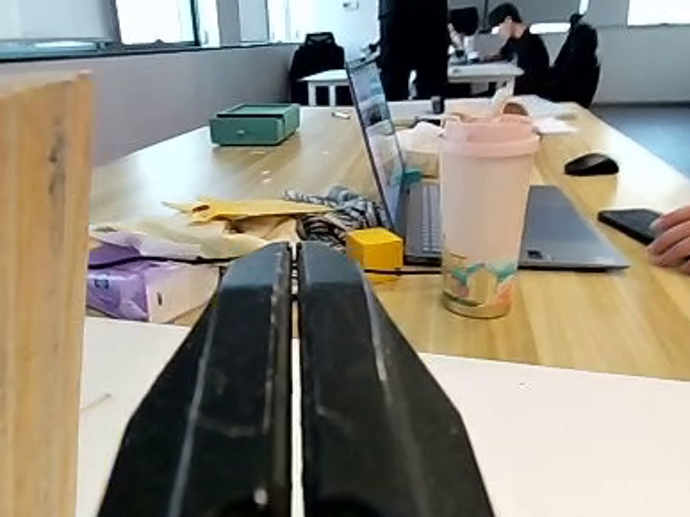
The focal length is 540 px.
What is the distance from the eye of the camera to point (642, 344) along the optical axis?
18.71 inches

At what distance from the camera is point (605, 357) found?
1.507ft

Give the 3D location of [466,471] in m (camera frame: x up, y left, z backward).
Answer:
(-0.023, -0.013, -0.061)

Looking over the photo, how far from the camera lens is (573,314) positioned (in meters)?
0.53

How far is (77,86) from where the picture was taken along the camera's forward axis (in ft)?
0.31

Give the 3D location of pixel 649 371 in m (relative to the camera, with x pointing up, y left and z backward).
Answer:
(-0.085, -0.227, -0.441)

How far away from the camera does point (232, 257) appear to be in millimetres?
560

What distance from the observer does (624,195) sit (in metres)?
0.87

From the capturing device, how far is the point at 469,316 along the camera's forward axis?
517mm

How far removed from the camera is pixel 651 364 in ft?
1.47

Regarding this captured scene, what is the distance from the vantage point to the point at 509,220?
1.620ft
